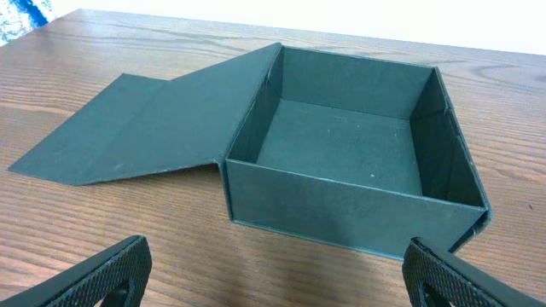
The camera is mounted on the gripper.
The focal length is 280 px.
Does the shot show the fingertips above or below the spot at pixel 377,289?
Above.

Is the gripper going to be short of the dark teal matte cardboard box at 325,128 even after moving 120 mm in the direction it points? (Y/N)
Y.

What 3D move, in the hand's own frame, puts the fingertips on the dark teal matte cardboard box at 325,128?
63 mm right, then 51 mm down, then 255 mm forward.

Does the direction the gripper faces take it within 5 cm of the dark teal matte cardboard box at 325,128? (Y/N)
N.

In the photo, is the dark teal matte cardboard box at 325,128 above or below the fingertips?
Above.

